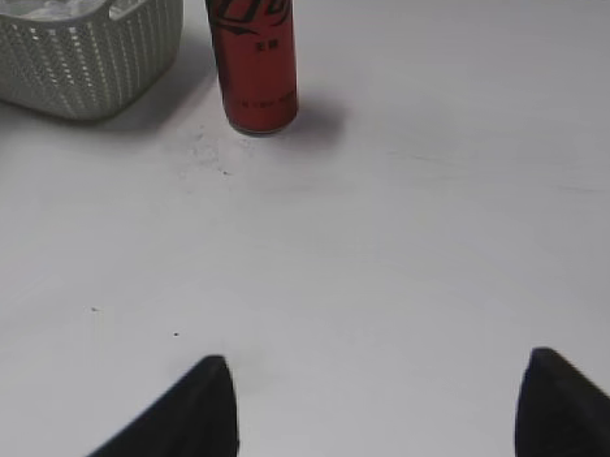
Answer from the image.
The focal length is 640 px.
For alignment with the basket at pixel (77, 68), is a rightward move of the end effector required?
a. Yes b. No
b
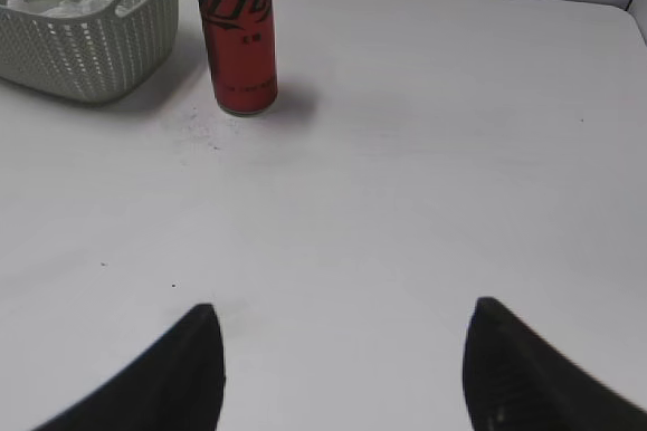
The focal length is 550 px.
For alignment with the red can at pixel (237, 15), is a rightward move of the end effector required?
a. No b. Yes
a
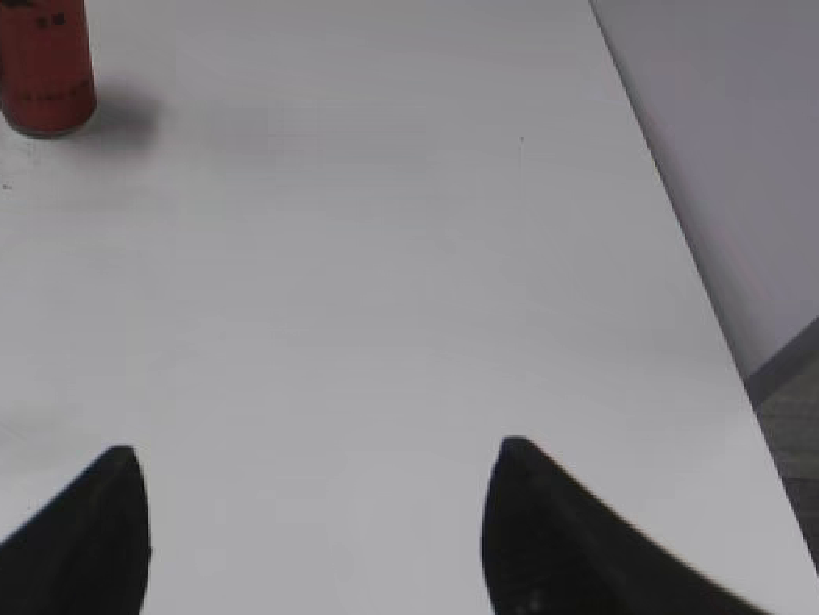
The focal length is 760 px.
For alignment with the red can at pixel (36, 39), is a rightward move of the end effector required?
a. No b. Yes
a
